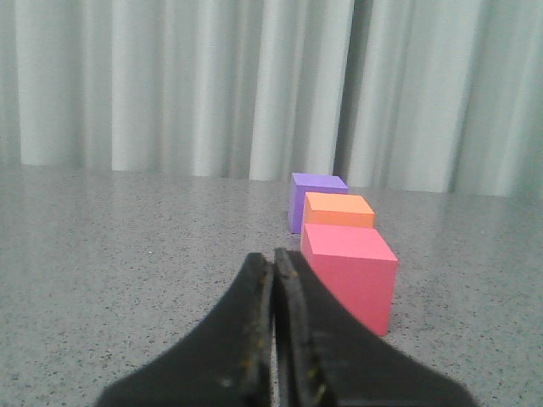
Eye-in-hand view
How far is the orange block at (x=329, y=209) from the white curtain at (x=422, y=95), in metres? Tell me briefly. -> The distance from the orange block at (x=329, y=209) to the white curtain at (x=422, y=95) is 0.432 m.
